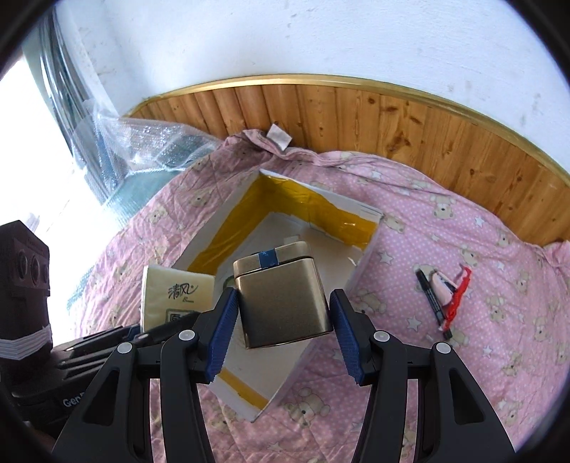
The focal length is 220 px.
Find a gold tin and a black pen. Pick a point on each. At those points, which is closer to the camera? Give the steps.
Gold tin: pixel (283, 301), depth ≈ 10.7 cm
Black pen: pixel (433, 301), depth ≈ 28.8 cm
Depths: 10.7 < 28.8
Answer: gold tin
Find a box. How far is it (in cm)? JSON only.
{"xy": [371, 249], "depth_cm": 27.1}
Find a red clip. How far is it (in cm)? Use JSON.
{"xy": [459, 295], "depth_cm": 26.2}
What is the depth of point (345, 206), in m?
0.312
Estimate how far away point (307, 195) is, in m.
0.343
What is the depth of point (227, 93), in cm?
48.6
